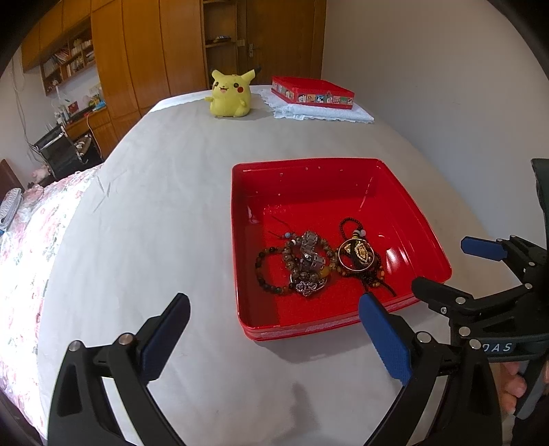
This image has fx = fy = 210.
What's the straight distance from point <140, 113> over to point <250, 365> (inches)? 92.5 inches.
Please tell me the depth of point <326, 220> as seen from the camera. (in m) 0.322 meters.
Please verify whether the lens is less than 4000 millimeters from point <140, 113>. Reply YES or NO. YES.
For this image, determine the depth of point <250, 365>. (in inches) 7.6 inches.
